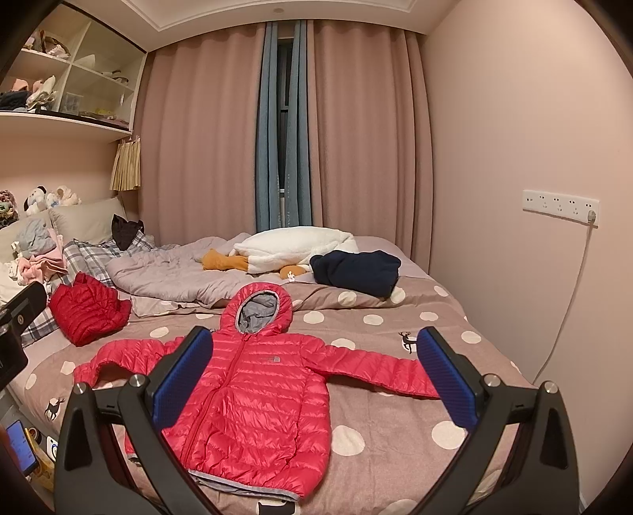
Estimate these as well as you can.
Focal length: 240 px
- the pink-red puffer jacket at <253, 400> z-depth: 396mm.
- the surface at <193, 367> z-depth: 89mm.
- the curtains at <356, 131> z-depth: 1445mm.
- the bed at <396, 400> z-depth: 426mm.
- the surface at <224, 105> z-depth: 1398mm.
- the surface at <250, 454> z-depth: 288mm.
